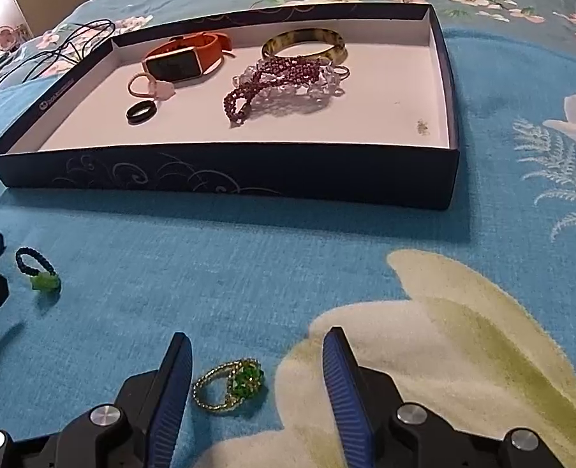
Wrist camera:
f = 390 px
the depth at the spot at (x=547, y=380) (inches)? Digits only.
4.0
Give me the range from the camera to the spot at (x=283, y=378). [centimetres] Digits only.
12.3
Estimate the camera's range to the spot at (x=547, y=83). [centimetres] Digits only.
20.8
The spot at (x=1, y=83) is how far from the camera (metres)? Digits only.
0.753
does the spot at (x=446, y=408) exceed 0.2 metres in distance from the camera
no
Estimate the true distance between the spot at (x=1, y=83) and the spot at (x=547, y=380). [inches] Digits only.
44.5
